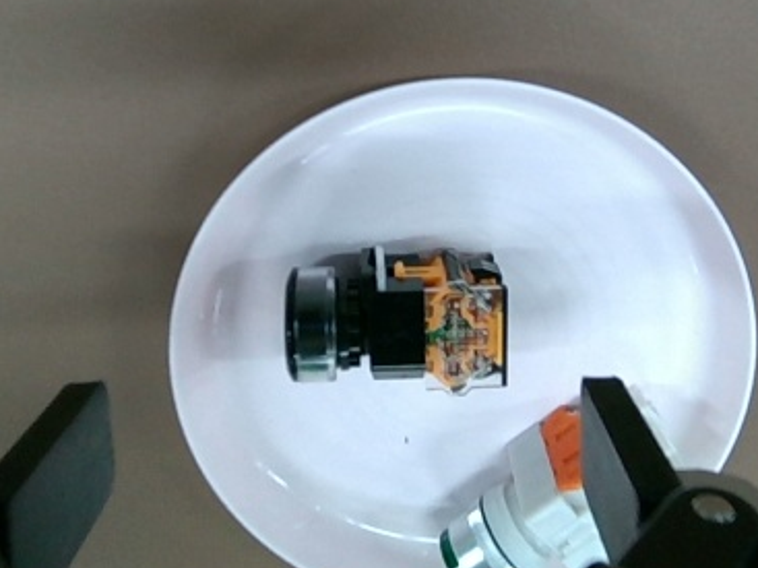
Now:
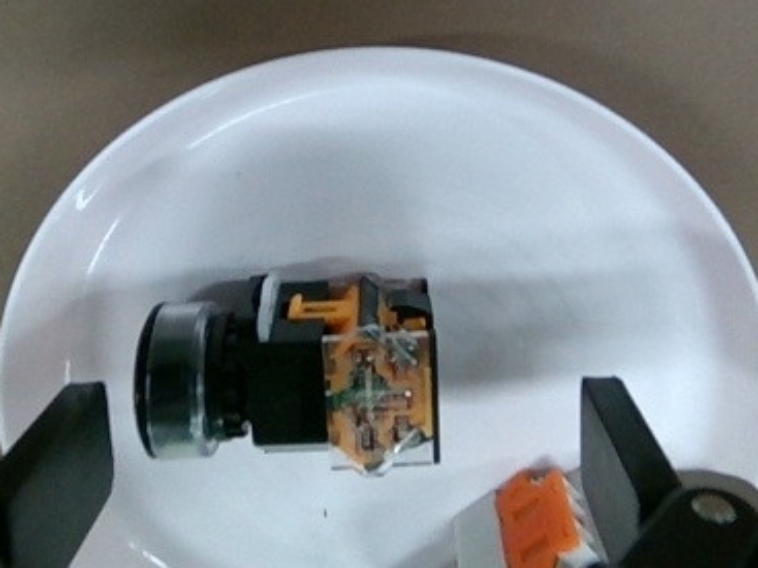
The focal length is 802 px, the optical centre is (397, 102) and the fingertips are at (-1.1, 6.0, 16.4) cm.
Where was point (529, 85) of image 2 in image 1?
[573, 106]
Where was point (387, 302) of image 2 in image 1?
[466, 267]
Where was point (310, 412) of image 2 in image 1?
[414, 344]
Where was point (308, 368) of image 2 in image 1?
[414, 311]
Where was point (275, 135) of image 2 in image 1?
[380, 143]
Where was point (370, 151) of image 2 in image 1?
[452, 155]
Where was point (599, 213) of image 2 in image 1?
[624, 207]
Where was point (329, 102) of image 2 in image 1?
[421, 118]
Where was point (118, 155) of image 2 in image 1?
[266, 161]
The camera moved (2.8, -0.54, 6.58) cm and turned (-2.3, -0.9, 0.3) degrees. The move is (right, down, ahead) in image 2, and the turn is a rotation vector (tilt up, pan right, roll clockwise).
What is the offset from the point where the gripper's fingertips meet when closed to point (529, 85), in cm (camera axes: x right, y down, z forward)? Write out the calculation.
Match in image 1: (573, 106)
Lens distortion: small
Corrected for the turn = (573, 106) rotated by (2.3, 0.9, -0.3) degrees = (586, 73)
Shift in x = 586 − 529 = 57 px
Pixels from centre = 586 − 397 = 189 px
Depth = (focal length × move right − pixels from centre × move ahead) / shift = (802 × 2.8 − 189 × 6.58) / 57 = (2245.6 − 1243.62) / 57 = 1001.98 / 57 = 17.6 cm
Right of the camera = (x − centre x) × depth / focal length = (529 − 397) × 17.6 / 802 = 2.9 cm
Down from the camera = (y − centre y) × depth / focal length = (85 − 102) × 17.6 / 802 = -0.4 cm
From the fingertips = (right, down, depth) − fingertips = (2.9, -0.4, 17.6) − (-1.1, 6.0, 16.4) = (4.0, -6.4, 1.2) cm
If I closed now, would that point be between the fingertips? no
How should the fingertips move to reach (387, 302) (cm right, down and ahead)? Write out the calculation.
Match in image 1: (466, 267)
Lens distortion: small
Corrected for the turn = (466, 267) rotated by (2.3, 0.9, -0.3) degrees = (479, 234)
Shift in x = 479 − 387 = 92 px
Pixels from centre = 479 − 397 = 82 px
Depth = (focal length × move right − pixels from centre × move ahead) / shift = (802 × 2.8 − 82 × 6.58) / 92 = (2245.6 − 539.56) / 92 = 1706.04 / 92 = 18.5 cm
Right of the camera = (x − centre x) × depth / focal length = (387 − 397) × 18.5 / 802 = -0.2 cm
Down from the camera = (y − centre y) × depth / focal length = (302 − 102) × 18.5 / 802 = 4.6 cm
From the fingertips = (right, down, depth) − fingertips = (-0.2, 4.6, 18.5) − (-1.1, 6.0, 16.4) = (0.9, -1.4, 2.1) cm
If I closed now, would that point be between the fingertips? no
